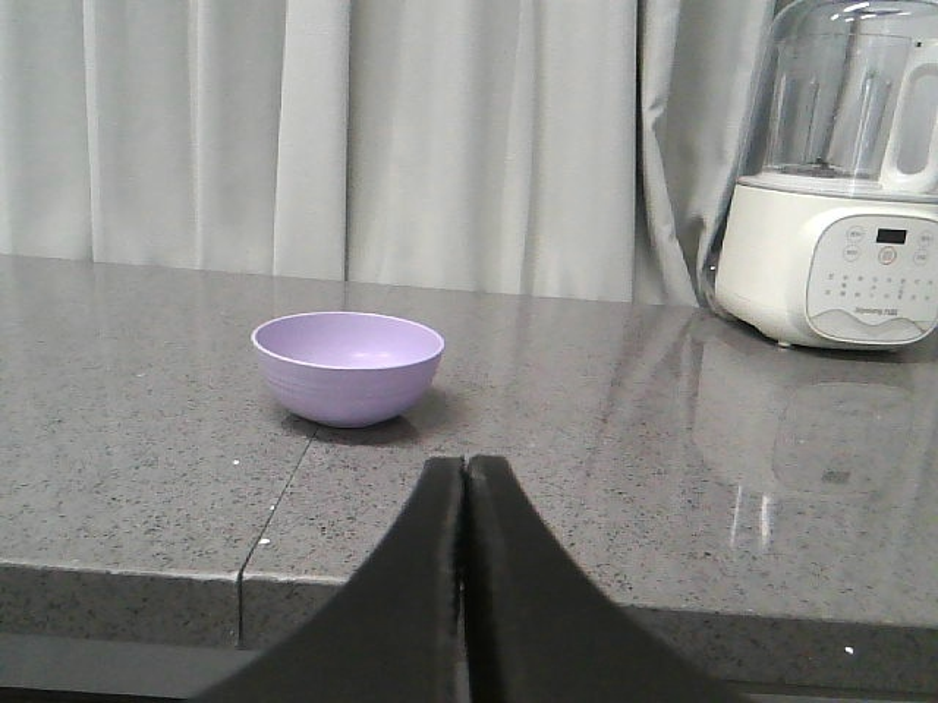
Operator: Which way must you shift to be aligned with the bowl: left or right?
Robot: left
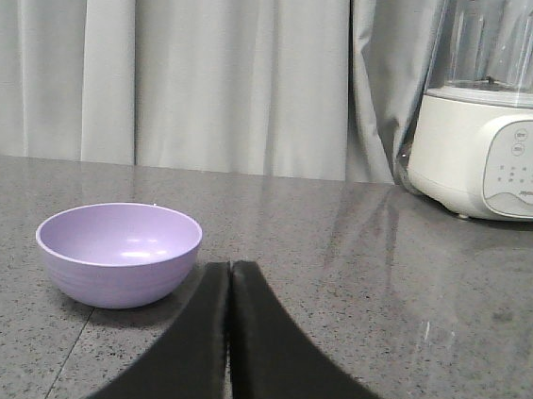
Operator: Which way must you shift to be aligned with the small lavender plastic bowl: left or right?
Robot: left
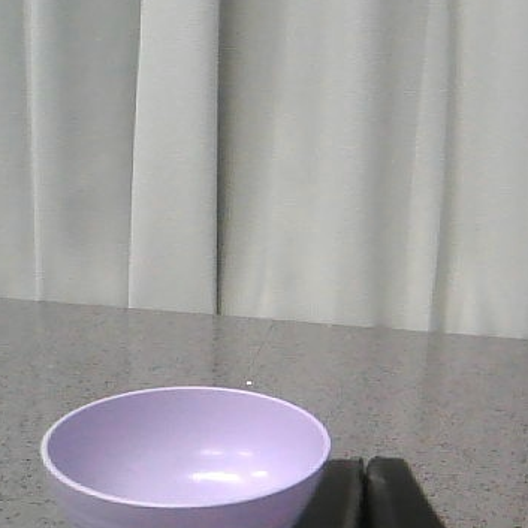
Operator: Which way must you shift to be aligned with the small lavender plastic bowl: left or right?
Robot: left
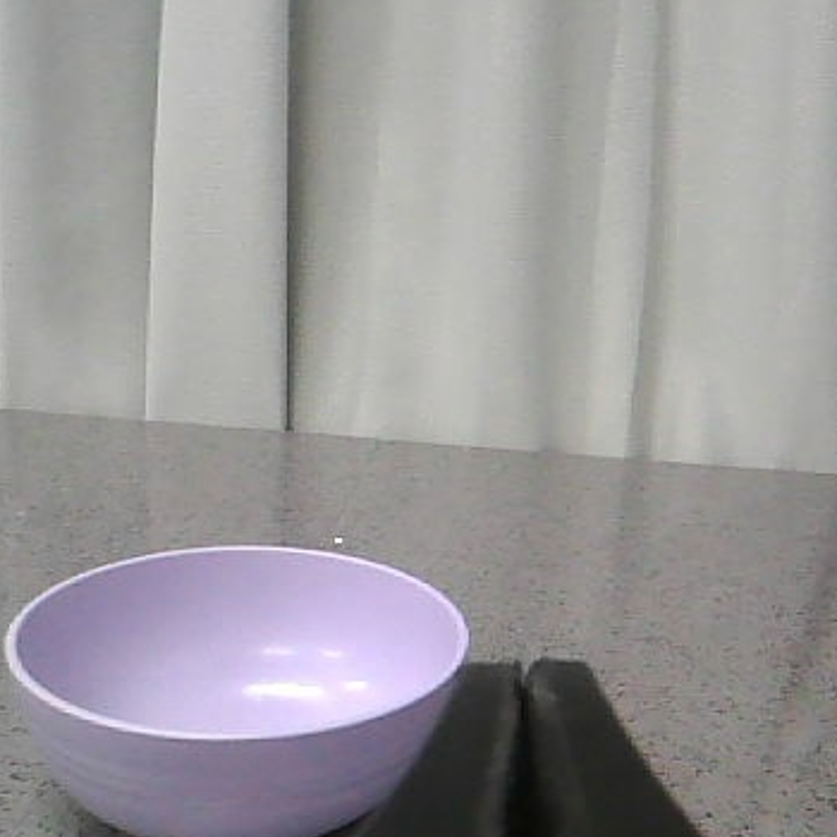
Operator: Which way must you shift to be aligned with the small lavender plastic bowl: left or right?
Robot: left
